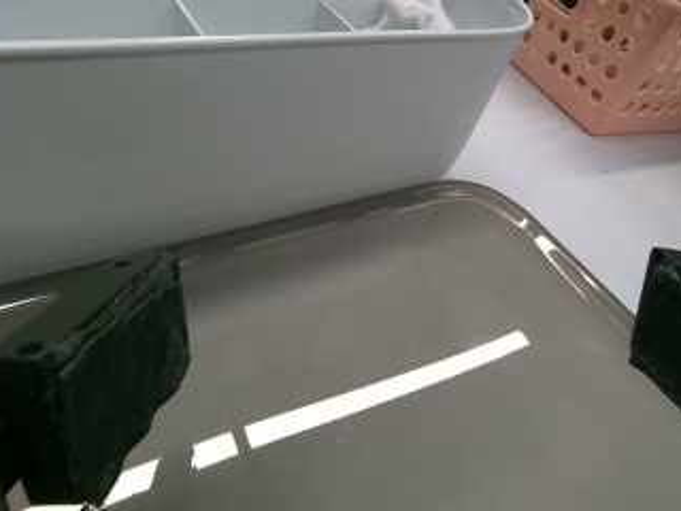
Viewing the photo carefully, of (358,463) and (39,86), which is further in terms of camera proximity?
(358,463)

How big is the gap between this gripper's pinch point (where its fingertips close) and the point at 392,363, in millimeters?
52

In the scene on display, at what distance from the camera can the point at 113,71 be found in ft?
0.349

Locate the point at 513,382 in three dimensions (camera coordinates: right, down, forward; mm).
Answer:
(59, 43, 154)

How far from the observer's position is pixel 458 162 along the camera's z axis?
0.788ft

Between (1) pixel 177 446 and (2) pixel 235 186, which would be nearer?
(1) pixel 177 446

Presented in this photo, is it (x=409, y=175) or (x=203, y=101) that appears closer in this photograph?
(x=203, y=101)

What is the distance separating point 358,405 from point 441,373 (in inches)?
1.23

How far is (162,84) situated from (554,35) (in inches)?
11.14

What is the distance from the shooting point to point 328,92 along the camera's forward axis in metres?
0.143

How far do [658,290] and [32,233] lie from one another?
0.151 m

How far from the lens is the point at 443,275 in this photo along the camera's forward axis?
0.180m

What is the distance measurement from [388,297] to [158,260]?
9.9 centimetres

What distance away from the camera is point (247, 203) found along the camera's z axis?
16.3 centimetres

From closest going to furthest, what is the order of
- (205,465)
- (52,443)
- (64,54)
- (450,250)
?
1. (52,443)
2. (64,54)
3. (205,465)
4. (450,250)

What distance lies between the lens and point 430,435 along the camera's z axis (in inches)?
5.39

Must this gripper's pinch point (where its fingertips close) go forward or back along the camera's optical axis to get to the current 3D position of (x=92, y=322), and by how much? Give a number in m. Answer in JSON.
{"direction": "back", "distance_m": 0.045}

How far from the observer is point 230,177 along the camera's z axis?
0.492 ft

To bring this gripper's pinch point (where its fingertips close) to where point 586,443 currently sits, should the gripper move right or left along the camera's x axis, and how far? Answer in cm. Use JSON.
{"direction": "right", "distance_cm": 6.4}

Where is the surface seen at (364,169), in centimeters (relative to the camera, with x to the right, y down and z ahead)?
(1.0, -3.4, 18.3)

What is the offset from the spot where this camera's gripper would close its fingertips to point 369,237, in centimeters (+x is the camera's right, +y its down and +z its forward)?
(-0.3, -0.9, 7.4)

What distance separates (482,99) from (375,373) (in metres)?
0.120

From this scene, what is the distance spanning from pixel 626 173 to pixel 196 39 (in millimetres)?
260

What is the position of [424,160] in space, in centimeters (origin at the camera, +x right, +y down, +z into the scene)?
(3.7, -4.1, 20.1)

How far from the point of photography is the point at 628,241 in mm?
224

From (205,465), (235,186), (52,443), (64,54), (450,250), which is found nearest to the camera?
(52,443)

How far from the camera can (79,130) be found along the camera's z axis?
114 mm
